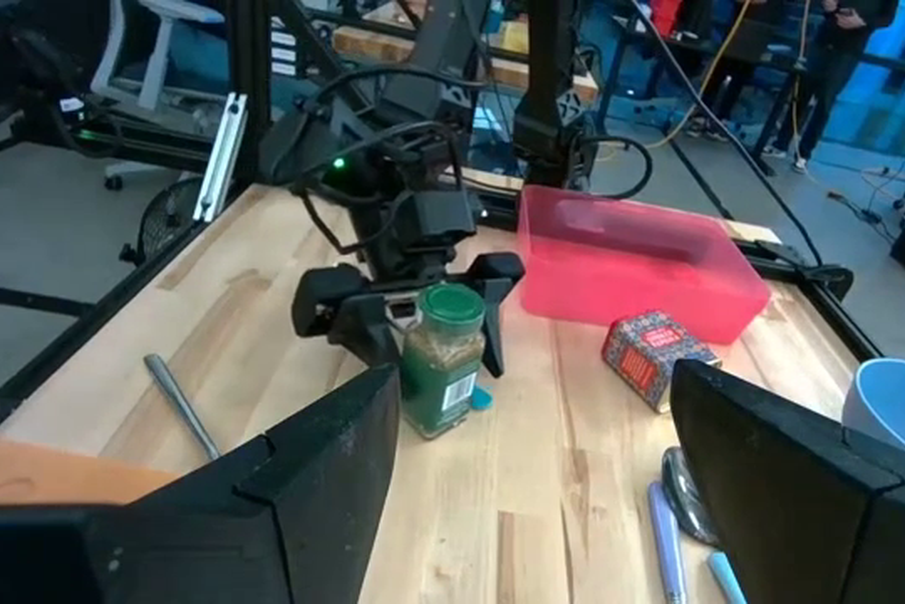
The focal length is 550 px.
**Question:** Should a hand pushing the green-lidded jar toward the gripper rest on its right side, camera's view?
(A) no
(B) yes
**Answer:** A

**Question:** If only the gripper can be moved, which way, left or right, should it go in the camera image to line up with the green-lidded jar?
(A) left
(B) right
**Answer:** A

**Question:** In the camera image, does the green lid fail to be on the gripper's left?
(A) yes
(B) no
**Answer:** B

